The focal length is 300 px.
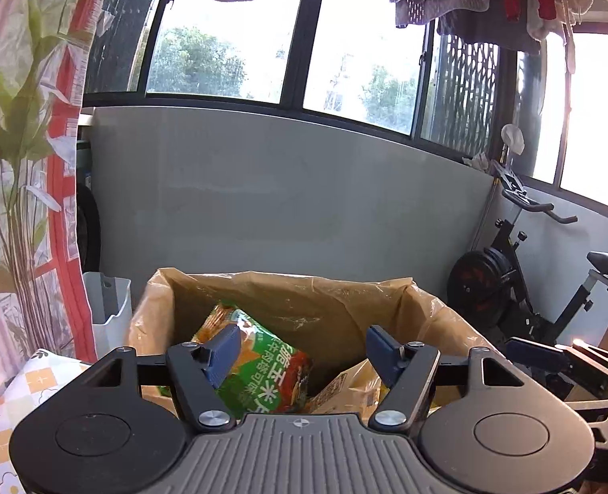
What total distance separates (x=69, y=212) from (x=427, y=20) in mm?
1407

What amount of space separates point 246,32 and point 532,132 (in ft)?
6.163

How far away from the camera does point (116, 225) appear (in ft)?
3.811

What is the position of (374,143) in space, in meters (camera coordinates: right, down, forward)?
(0.348, -0.516, 1.395)

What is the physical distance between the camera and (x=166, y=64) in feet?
3.681

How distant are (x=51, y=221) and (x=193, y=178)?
816 mm

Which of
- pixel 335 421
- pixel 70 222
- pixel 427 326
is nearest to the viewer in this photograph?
pixel 335 421

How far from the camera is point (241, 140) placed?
48.26 inches

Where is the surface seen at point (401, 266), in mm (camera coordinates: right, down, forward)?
(572, 109, 1692)

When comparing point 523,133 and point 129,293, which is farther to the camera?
point 523,133

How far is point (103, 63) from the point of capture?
3.428ft

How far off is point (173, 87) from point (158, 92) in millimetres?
77

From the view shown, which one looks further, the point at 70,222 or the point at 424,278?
the point at 424,278

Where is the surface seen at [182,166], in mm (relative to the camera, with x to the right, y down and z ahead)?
(-520, -350, 1186)

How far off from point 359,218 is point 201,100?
3.183ft

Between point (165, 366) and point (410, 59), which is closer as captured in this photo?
point (165, 366)

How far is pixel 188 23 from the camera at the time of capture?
106.8 centimetres

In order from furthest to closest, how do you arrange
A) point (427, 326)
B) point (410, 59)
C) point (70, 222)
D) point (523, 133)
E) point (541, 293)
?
point (523, 133)
point (410, 59)
point (541, 293)
point (70, 222)
point (427, 326)

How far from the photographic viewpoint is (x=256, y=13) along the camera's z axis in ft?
3.748

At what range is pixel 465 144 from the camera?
1.760 meters

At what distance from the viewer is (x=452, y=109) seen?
1664 millimetres

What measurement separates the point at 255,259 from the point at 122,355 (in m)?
1.362

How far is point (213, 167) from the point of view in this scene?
123.1cm
